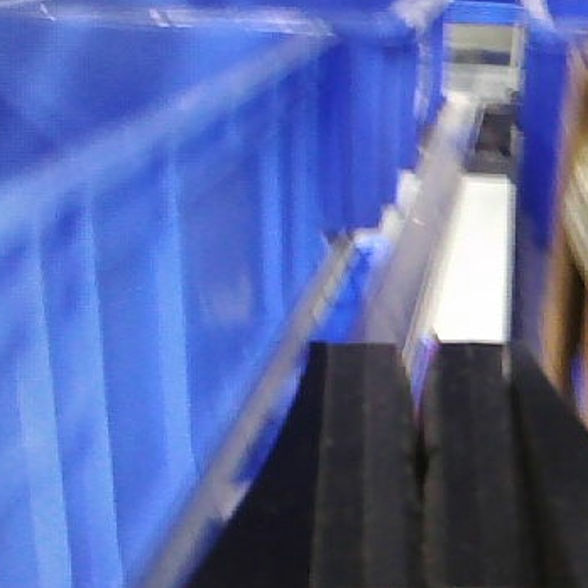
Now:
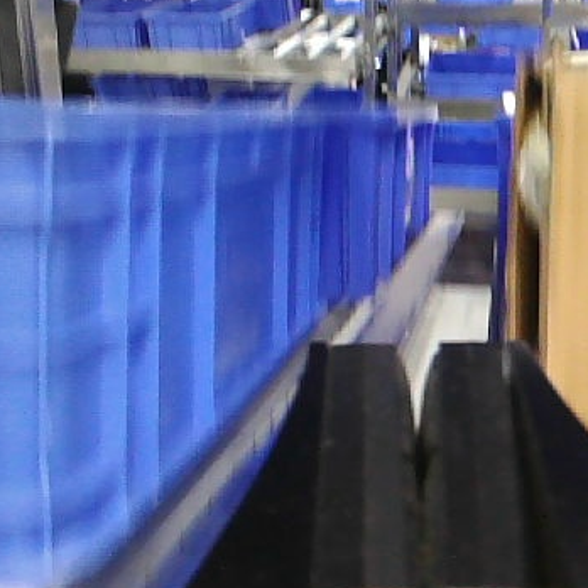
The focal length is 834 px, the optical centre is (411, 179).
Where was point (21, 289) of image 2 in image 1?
out of view
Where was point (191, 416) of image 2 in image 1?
[166, 466]
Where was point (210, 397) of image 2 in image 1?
[189, 428]
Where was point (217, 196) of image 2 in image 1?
[181, 210]
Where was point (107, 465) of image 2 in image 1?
out of view
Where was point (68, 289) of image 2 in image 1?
out of view
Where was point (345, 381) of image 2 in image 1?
on the gripper
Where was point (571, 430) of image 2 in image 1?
on the gripper
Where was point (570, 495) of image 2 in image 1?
on the gripper
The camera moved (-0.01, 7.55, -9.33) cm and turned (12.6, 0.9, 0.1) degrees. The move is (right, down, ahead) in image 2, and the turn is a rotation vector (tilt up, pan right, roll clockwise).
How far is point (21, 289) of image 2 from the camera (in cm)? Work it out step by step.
Match in image 1: out of view, so can't triangulate
Estimated depth ≈ 27.7 cm
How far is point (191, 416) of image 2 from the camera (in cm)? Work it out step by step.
Match in image 1: (166, 466)
Lens distortion: small
Without the rotation = (166, 466) rotated by (-12.6, -0.9, -0.1) degrees = (124, 695)
Shift in y = 695 − 416 = 279 px
Pixels from centre = 695 − 179 = 516 px
Depth = (focal length × move down − pixels from centre × move ahead) ÷ shift = (834 × 7.55 − 516 × (-9.33)) ÷ 279 = (6296.7 − (-4814.28)) ÷ 279 = 11110.98 ÷ 279 = 39.8 cm
